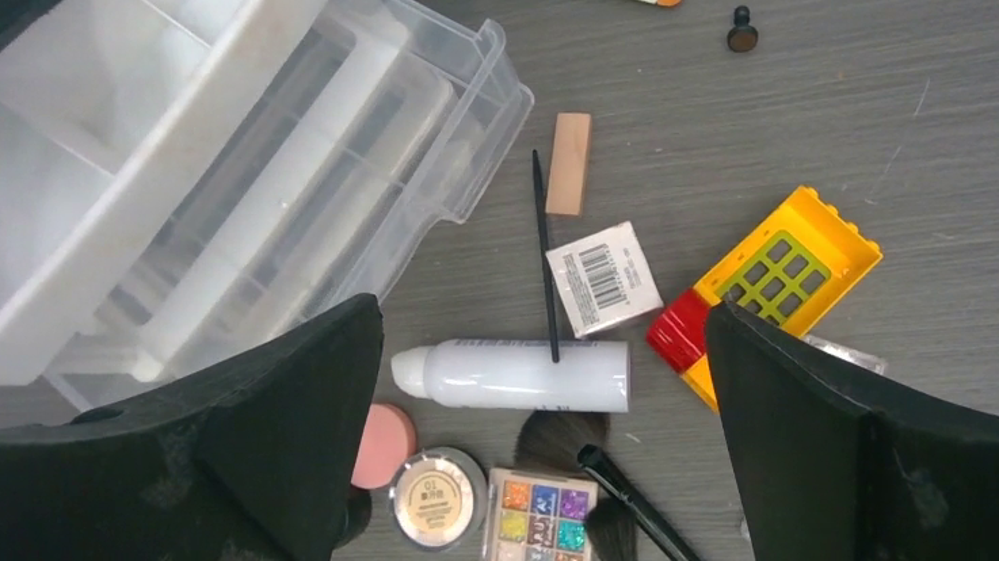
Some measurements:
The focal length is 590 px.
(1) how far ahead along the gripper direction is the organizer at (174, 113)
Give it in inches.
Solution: 4.3in
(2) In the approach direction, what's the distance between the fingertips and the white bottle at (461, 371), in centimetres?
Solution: 9.2cm
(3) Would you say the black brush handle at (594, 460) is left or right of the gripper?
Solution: right
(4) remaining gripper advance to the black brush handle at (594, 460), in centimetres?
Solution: 5.1cm
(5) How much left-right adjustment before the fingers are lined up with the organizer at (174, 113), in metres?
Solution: 0.149m to the left
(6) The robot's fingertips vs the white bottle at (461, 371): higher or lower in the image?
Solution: higher
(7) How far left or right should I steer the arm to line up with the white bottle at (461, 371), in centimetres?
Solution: 5.4cm to the left
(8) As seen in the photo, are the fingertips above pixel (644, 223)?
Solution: no
